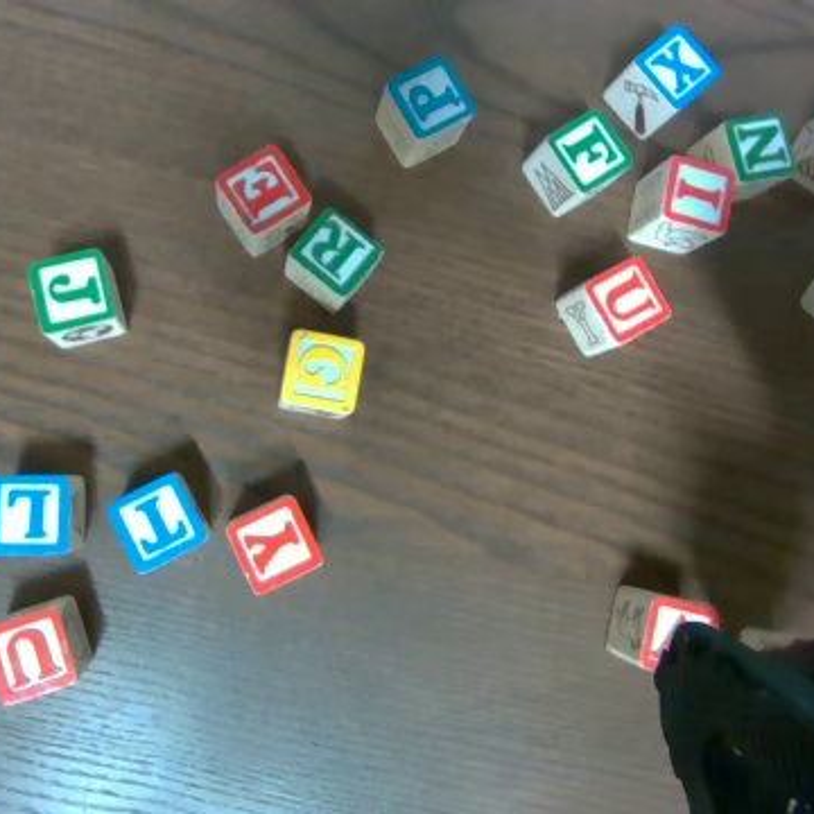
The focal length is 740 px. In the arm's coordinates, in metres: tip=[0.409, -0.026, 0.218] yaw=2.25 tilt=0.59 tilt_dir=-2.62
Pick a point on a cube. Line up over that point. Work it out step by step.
Cube: pixel (579, 159)
Where the gripper would land: (248, 555)
Offset right in the image ≈ 0.137 m
Offset up in the image ≈ 0.165 m
Image right, in the arm's axes = (cos(yaw), sin(yaw)) = (cos(2.25), sin(2.25)) = (-0.628, 0.778)
Image up, in the arm's axes = (-sin(yaw), cos(yaw)) = (-0.778, -0.628)
Move = offset right · image right + offset up · image up = 0.137 · (-0.628, 0.778) + 0.165 · (-0.778, -0.628) = (-0.214, 0.003) m
New position = tip + move = (0.409, -0.026) + (-0.214, 0.003) = (0.195, -0.023) m
Distance to move = √((-0.214)² + 0.003²) = 0.214 m
Lined up before moving (within 0.02 m)? 0.214 ≥ 0.02, so no
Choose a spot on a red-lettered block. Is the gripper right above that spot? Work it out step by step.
Red-lettered block: pixel (274, 541)
Where the gripper would land: (248, 555)
Offset right in the image ≈ 0.009 m
Offset up in the image ≈ 0.005 m
Image right, in the arm's axes = (cos(yaw), sin(yaw)) = (cos(2.25), sin(2.25)) = (-0.628, 0.778)
Image up, in the arm's axes = (-sin(yaw), cos(yaw)) = (-0.778, -0.628)
Move = offset right · image right + offset up · image up = 0.009 · (-0.628, 0.778) + 0.005 · (-0.778, -0.628) = (-0.010, 0.004) m
New position = tip + move = (0.409, -0.026) + (-0.010, 0.004) = (0.399, -0.022) m
Distance to move = √((-0.010)² + 0.004²) = 0.011 m
Lined up (within 0.02 m)? 0.011 < 0.02, so yes
